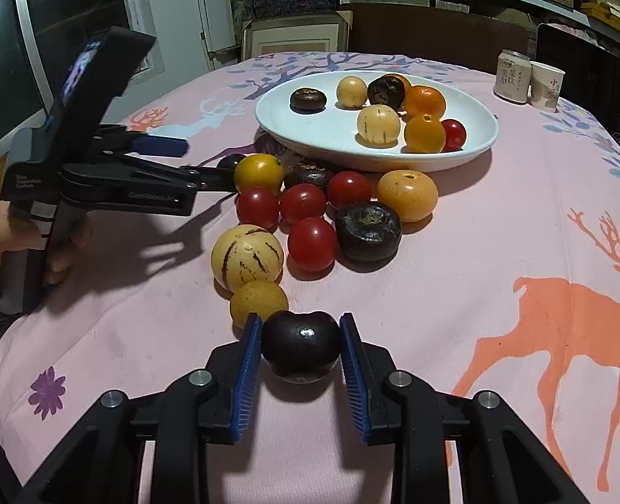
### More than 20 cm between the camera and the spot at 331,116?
Yes.

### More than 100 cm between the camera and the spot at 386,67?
No.

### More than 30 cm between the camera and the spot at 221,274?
No.

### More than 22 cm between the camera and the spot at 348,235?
No.

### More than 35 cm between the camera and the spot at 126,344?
No.

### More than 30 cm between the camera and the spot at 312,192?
No.

